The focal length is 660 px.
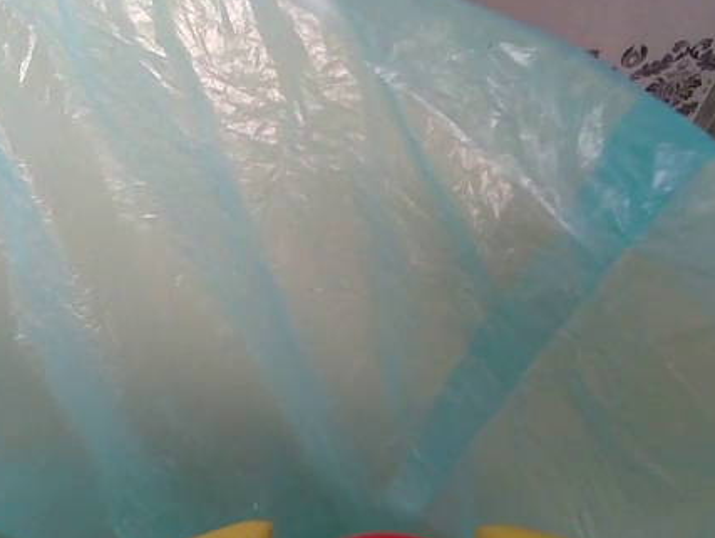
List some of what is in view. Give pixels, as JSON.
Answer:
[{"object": "turquoise liner", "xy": [320, 237]}]

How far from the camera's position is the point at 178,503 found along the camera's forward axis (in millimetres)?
181

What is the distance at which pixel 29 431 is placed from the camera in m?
0.169

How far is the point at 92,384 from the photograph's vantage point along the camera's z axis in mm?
169

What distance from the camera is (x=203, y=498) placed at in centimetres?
18.2
